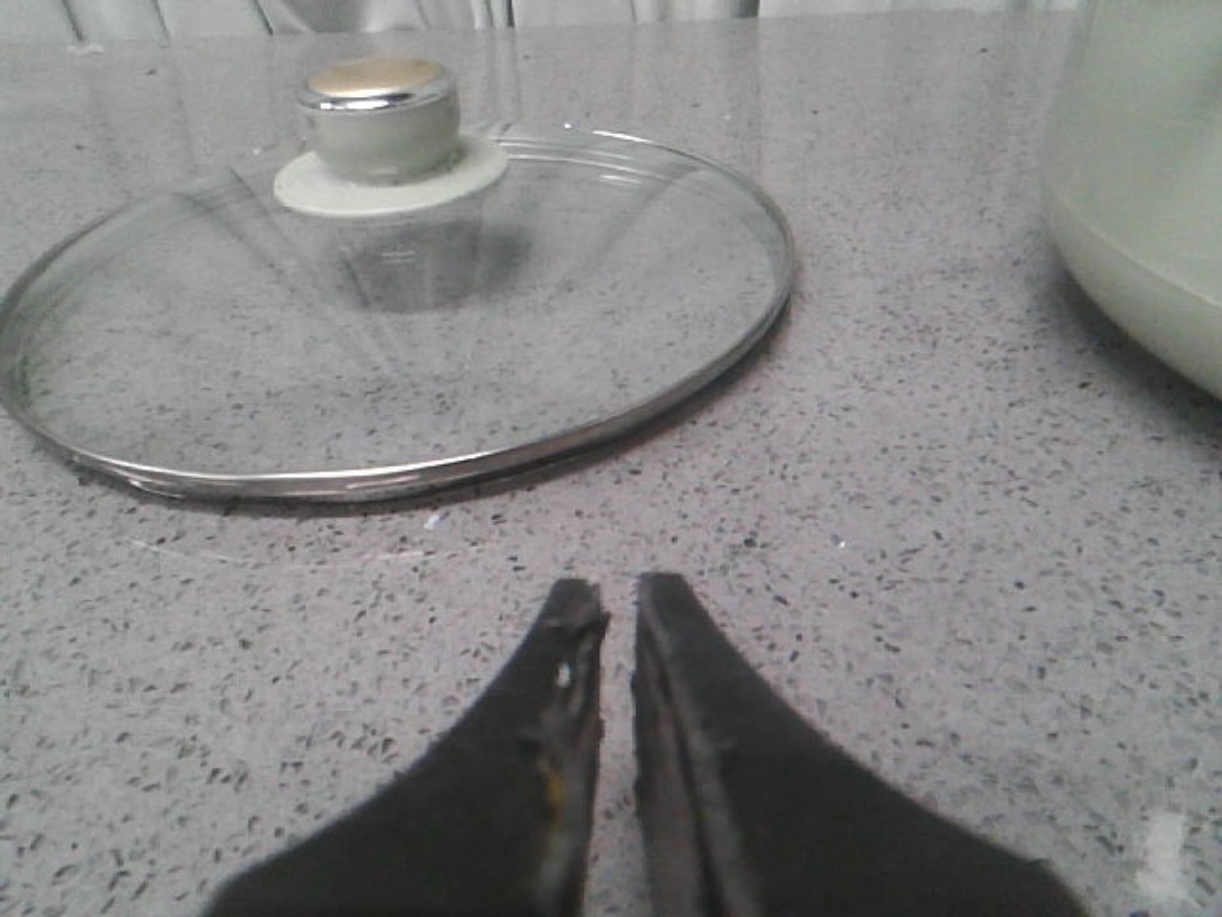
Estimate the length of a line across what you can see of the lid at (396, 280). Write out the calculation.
True span ≈ 25.4 cm
Edges: (20, 280), (791, 280)
Apparent span = 791 - 20 = 771 px
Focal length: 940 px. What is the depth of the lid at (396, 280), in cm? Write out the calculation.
Depth = focal length * true span / apparent span = 940 * 25.4 / 771 = 31.0 cm
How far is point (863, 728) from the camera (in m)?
0.158
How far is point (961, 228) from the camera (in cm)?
31.7
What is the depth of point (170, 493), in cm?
22.0
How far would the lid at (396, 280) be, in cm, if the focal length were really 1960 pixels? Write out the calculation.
Depth = focal length * true span / apparent span = 1960 * 25.4 / 771 = 64.6 cm
